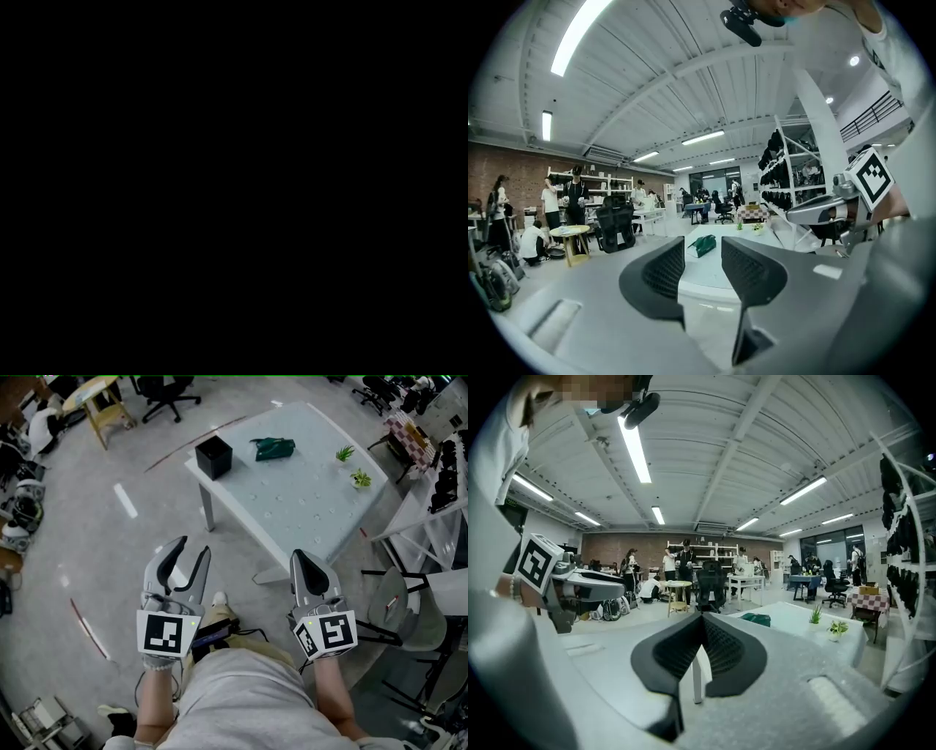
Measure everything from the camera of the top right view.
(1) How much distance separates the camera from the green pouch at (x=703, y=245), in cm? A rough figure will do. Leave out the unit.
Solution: 53
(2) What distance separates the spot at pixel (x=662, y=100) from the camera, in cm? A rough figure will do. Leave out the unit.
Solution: 171
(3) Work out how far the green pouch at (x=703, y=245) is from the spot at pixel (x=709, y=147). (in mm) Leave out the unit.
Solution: 3976
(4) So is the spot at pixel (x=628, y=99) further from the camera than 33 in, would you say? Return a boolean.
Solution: true
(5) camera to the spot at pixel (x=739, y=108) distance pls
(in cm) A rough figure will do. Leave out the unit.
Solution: 211
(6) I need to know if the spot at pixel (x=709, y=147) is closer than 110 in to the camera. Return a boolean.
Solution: false
